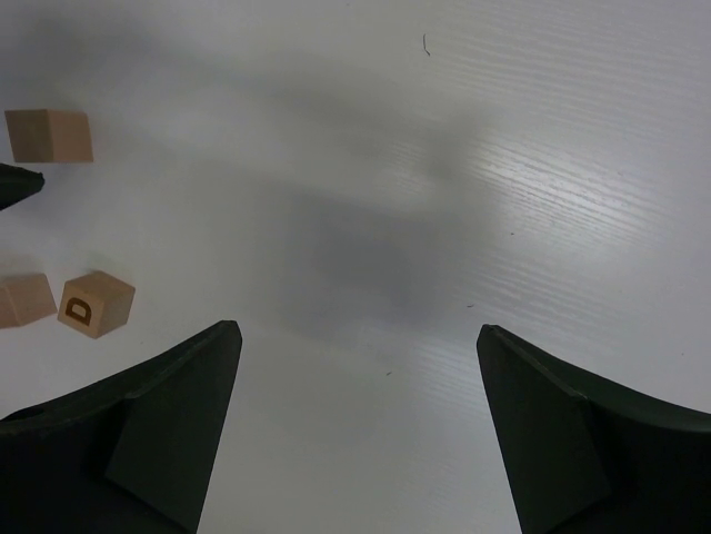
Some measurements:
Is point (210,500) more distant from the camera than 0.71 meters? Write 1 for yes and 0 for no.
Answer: 0
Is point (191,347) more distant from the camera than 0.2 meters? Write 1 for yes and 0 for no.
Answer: 0
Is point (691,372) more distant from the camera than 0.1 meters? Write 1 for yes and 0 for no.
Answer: 1
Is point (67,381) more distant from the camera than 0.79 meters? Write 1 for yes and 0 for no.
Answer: 0
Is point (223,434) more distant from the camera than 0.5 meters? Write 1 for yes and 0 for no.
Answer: 0
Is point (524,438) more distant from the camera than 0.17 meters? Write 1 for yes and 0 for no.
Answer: 0
